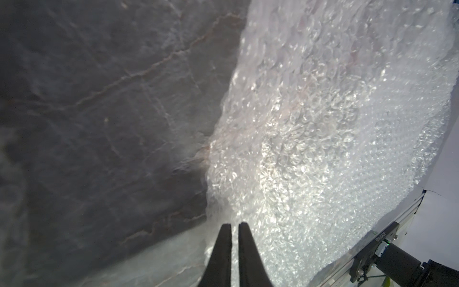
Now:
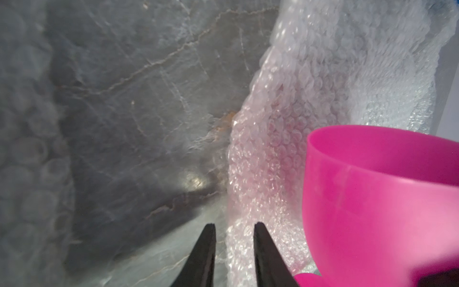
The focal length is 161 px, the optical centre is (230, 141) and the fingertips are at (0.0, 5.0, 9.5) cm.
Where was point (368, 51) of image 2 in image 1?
[384, 67]
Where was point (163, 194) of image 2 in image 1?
[142, 218]
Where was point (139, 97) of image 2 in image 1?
[114, 114]
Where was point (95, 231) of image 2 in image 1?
[58, 260]
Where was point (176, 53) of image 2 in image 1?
[162, 63]
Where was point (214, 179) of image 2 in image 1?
[201, 201]
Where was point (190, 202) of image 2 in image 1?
[172, 226]
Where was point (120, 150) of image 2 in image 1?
[90, 173]
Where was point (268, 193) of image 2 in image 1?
[259, 215]
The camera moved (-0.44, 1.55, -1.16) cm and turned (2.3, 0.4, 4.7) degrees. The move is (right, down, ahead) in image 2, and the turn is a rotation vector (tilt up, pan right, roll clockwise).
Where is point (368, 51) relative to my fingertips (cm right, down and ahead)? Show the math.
In image 1: (384, 67)
Lens distortion: small, but non-square pixels can throw off triangulation
Depth by eye ≈ 16.3 cm
Right of the camera ≈ 14.0 cm
Down from the camera ≈ -8.6 cm
From the fingertips = (right, down, depth) − fingertips = (14.0, -8.6, 16.3) − (0.0, 5.0, 9.5) = (14.0, -13.6, 6.8) cm
Is that point where the fingertips would close? no
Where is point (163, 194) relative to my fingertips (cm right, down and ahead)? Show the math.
In image 1: (142, 218)
Lens distortion: small
With the camera's turn undone = (142, 218) rotated by (-2.3, -0.4, -4.7) degrees = (146, 234)
Shift in y = 234 − 194 = 40 px
Pixels from centre = 234 − 141 = 93 px
Depth = (focal length × move down − pixels from centre × move ahead) / shift = (161 × 1.55 − 93 × (-1.16)) / 40 = (249.55 − (-107.88)) / 40 = 357.43 / 40 = 8.9 cm
Right of the camera = (x − centre x) × depth / focal length = (163 − 230) × 8.9 / 161 = -3.7 cm
Down from the camera = (y − centre y) × depth / focal length = (194 − 141) × 8.9 / 161 = 2.9 cm
From the fingertips = (right, down, depth) − fingertips = (-3.7, 2.9, 8.9) − (0.0, 5.0, 9.5) = (-3.7, -2.1, -0.6) cm
Is that point where the fingertips would close? no
